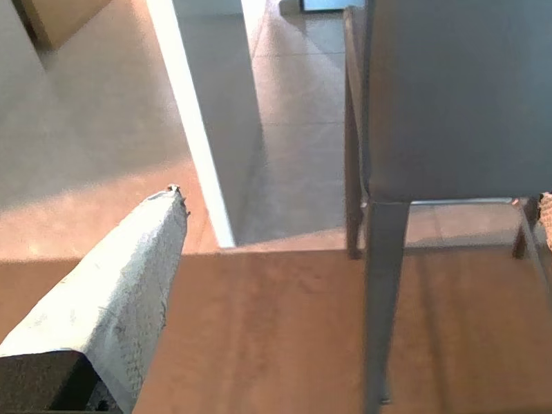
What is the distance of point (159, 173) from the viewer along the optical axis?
1397mm

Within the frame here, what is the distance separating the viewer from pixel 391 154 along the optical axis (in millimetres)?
367

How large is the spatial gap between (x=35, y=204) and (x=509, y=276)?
127.0 centimetres

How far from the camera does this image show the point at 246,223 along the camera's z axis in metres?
1.178

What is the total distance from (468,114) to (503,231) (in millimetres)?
829

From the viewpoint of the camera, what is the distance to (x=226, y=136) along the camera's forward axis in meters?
1.070

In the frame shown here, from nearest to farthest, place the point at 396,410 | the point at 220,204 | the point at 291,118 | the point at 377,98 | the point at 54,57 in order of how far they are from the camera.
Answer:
the point at 377,98 < the point at 396,410 < the point at 220,204 < the point at 291,118 < the point at 54,57

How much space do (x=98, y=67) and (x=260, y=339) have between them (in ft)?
5.312

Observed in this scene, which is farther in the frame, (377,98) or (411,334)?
(411,334)

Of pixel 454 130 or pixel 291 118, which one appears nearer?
pixel 454 130

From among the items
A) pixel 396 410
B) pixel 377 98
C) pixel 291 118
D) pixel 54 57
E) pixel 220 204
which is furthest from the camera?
pixel 54 57

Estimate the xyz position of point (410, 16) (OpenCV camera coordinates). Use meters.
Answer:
(0.088, -0.125, 0.293)

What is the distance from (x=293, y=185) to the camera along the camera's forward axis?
1277 mm

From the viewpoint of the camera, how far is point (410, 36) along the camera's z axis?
0.989 ft

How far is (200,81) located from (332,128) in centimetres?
68.2

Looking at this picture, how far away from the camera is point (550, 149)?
0.346 m

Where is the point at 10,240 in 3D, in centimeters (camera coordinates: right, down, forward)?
(-68.5, 9.0, 123.9)

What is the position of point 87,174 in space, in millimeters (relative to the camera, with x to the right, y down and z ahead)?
(-567, -97, 1438)

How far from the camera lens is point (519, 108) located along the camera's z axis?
326mm

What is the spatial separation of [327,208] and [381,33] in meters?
0.897

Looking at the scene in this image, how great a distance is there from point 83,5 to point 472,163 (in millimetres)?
2710

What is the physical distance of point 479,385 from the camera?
0.776 meters

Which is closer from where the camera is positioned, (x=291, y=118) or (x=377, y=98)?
(x=377, y=98)
